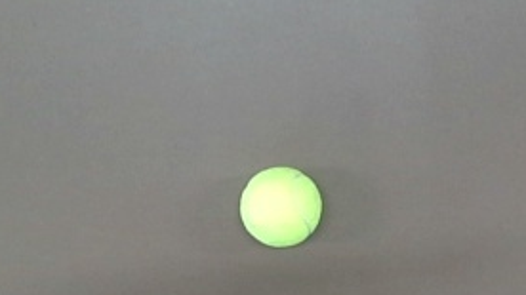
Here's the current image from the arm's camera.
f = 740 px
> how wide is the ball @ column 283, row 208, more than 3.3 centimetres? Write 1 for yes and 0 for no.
1
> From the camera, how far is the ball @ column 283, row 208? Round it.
It's 59 centimetres away.
